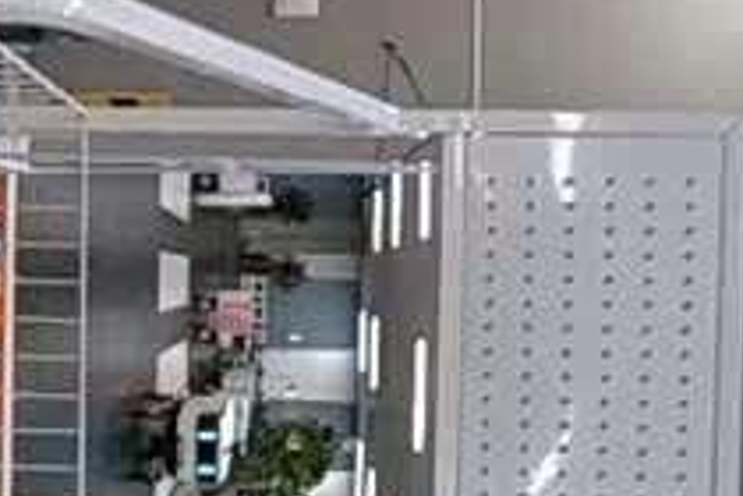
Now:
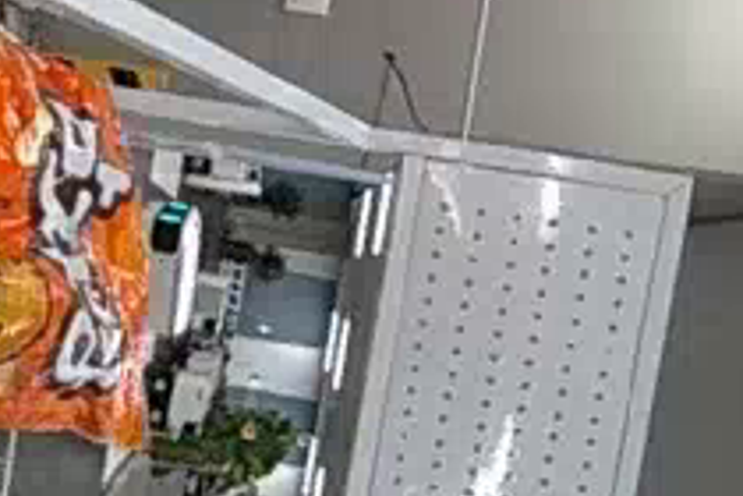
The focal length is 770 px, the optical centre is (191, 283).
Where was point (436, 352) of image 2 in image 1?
[507, 331]
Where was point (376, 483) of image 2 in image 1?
[464, 478]
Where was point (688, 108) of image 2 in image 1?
[699, 54]
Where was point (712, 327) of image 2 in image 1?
out of view
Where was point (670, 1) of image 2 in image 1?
out of view
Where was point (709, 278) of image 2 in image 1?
out of view
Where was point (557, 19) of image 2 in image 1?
out of view
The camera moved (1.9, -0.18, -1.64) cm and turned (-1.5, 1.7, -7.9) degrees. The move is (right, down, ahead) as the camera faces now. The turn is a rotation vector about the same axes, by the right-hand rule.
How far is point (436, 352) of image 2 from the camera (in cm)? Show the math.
In image 1: (507, 331)
Lens distortion: small
With the camera's turn undone = (507, 331) rotated by (1.5, -1.7, 7.9) degrees = (472, 351)
Disparity in x = 472 - 436 = 36 px
Pixels from centre = 472 - 191 = 281 px
Depth = (focal length * move right - pixels from centre * move ahead) / disparity = (770 * 1.9 - 281 * (-1.64)) / 36 = (1463 - (-460.84)) / 36 = 1923.84 / 36 = 53.4 cm
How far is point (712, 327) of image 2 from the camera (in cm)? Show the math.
In image 1: out of view, so can't triangulate
Depth: about 254.8 cm
